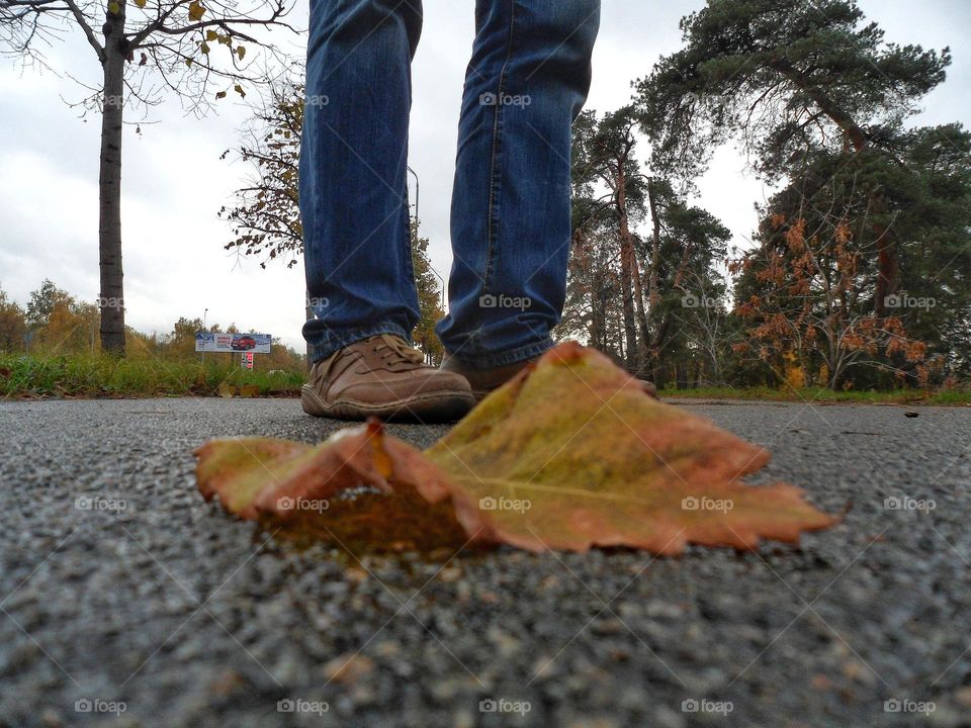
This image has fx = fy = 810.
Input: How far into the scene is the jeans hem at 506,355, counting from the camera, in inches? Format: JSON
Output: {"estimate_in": 41.0}
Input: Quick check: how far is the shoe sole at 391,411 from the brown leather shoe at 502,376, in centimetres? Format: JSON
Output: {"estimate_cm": 15.7}
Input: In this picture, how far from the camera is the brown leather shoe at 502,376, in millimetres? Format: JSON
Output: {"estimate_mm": 1051}
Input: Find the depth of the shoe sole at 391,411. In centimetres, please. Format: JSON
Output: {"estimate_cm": 98.3}
